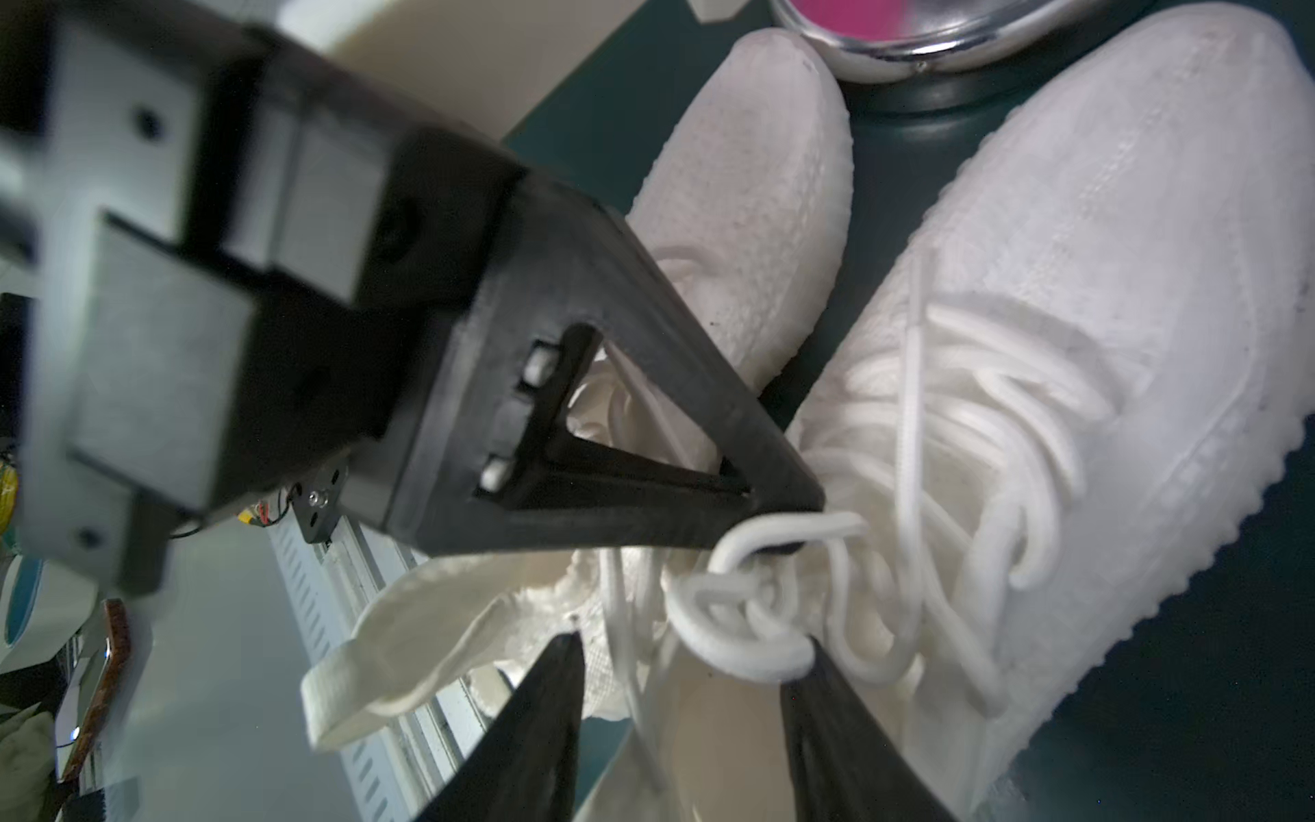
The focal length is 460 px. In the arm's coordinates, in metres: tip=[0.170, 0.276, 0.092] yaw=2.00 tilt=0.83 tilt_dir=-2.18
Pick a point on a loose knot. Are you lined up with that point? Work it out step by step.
Loose knot: at (748, 612)
Going straight down, the gripper lands at: (683, 658)
Offset right in the picture ≈ 0.017 m
Offset up in the picture ≈ 0.012 m
Picture right, in the arm's axes = (cos(yaw), sin(yaw)) = (cos(2.00), sin(2.00)) = (-0.416, 0.909)
Picture up, in the arm's axes = (-sin(yaw), cos(yaw)) = (-0.909, -0.416)
Move = offset right × picture right + offset up × picture up = 0.017 × (-0.416, 0.909) + 0.012 × (-0.909, -0.416) = (-0.018, 0.010) m
Target = tip + move = (0.170, 0.276) + (-0.018, 0.010) = (0.152, 0.286) m
Distance to move = √((-0.018)² + 0.010²) = 0.021 m
Lined up (within 0.02 m)? 0.021 ≥ 0.02, so no
